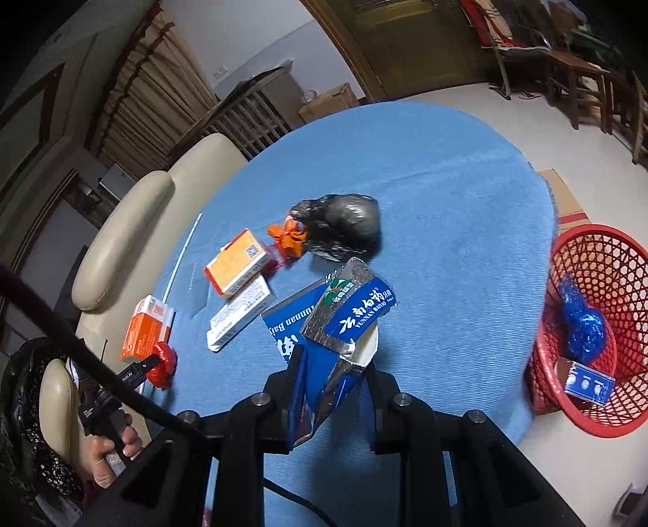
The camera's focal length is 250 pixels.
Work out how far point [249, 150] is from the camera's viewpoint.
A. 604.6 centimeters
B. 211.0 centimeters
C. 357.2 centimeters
B
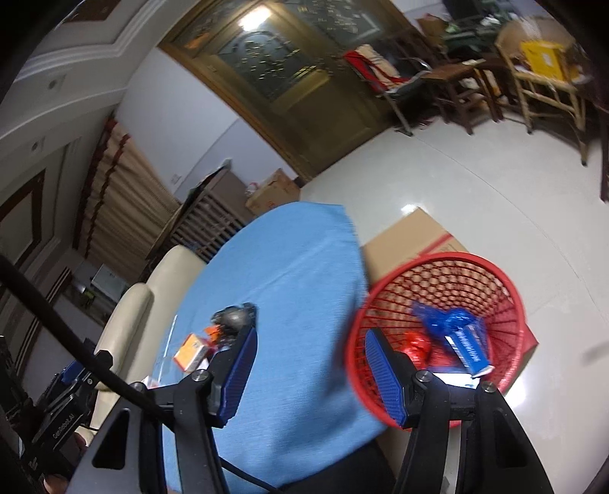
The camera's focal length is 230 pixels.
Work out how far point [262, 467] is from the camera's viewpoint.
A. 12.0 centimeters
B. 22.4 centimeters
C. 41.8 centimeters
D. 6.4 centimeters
B
